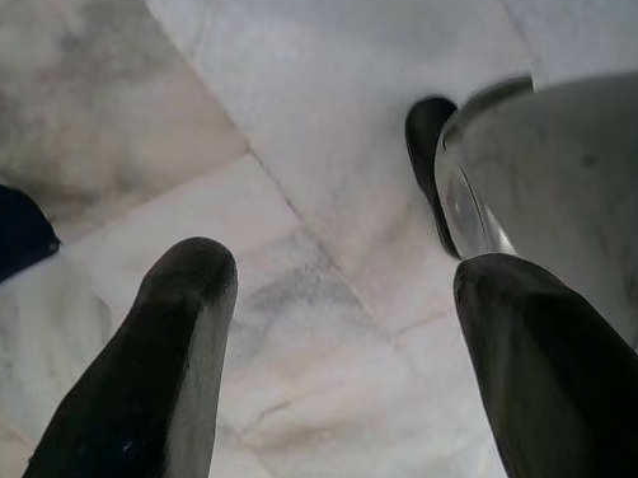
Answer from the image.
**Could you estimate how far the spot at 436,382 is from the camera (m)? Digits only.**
0.670

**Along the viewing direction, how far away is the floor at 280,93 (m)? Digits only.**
0.589

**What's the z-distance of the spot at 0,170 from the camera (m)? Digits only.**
0.655

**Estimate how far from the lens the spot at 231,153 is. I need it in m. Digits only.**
0.613

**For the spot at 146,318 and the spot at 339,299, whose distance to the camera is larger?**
spot at 339,299

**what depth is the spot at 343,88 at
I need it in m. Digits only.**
0.581

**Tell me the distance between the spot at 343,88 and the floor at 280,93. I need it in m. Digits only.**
0.072

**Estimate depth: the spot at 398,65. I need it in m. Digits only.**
0.569

